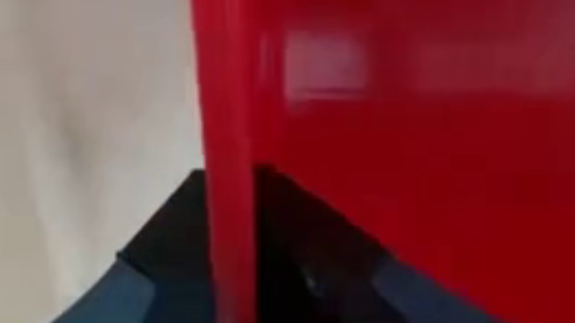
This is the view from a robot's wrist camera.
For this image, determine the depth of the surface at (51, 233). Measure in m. 0.187 metres.
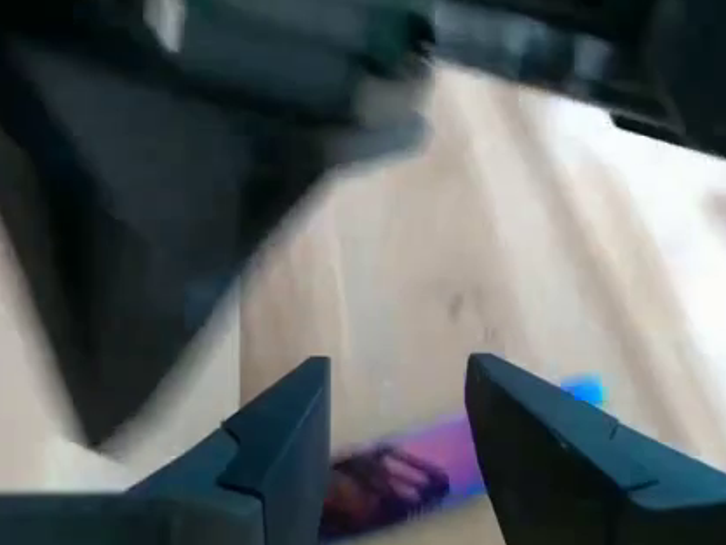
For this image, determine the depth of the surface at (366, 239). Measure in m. 0.194 metres.
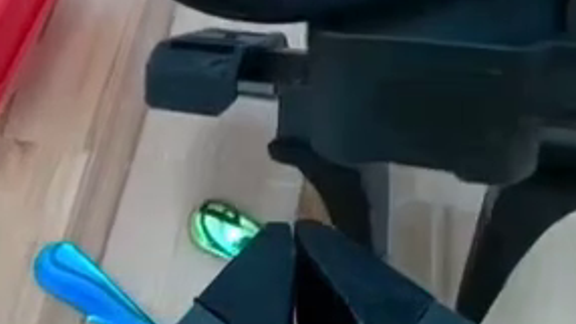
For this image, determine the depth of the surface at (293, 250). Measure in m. 0.090 metres.
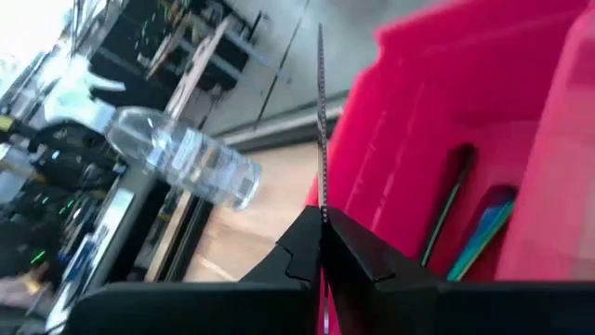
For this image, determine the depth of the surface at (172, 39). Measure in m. 3.140 metres.
